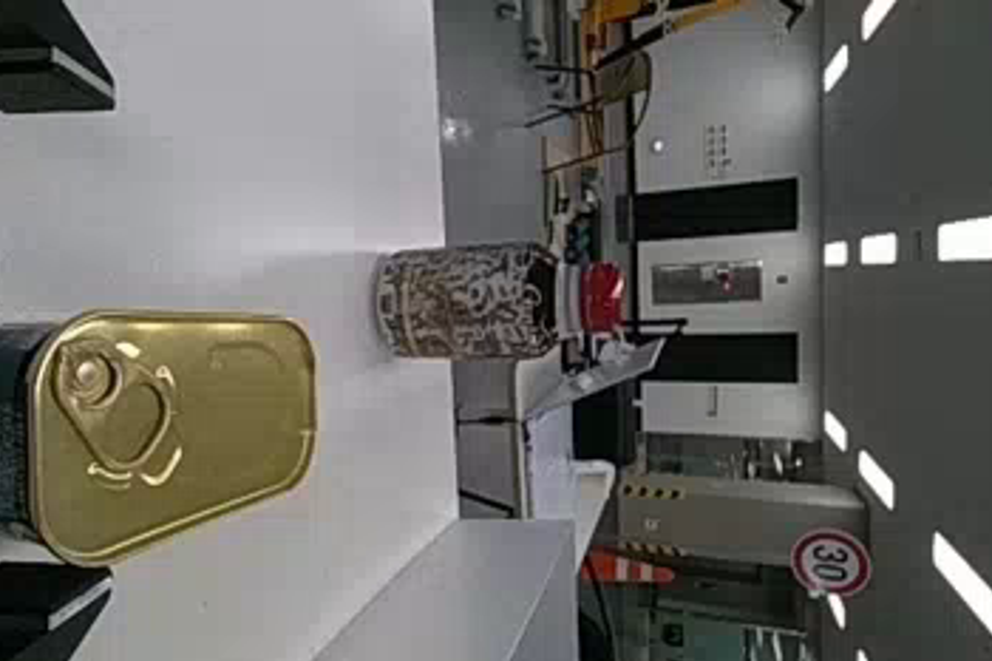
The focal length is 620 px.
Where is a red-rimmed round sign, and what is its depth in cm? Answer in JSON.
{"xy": [829, 557], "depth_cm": 399.1}
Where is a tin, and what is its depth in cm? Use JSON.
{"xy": [117, 424], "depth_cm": 14.3}
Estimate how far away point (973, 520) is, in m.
3.94
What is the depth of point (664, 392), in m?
8.29
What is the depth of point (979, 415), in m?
3.88
